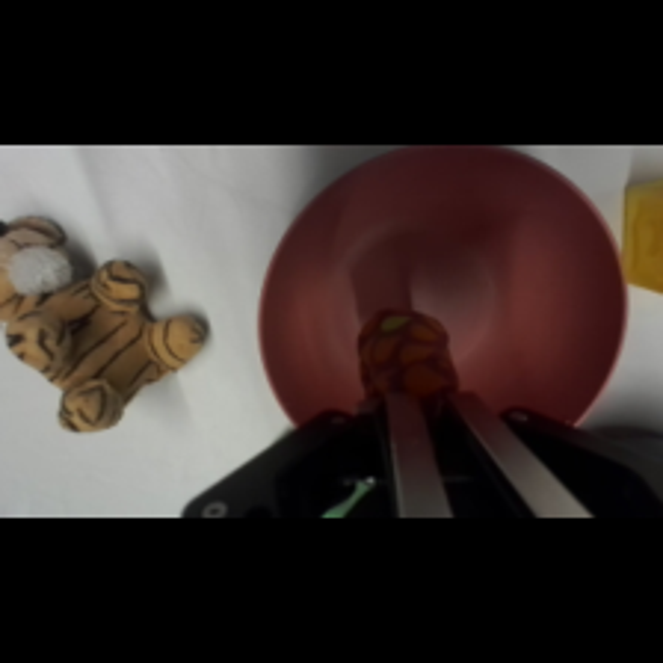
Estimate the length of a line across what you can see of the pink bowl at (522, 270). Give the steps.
Actual size ≈ 16.7 cm
Edge pixels: (264, 285), (623, 285)
Apparent size = 623 - 264 = 359 px
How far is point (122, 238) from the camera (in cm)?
23.0
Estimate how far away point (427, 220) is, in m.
0.206
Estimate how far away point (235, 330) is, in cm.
24.5
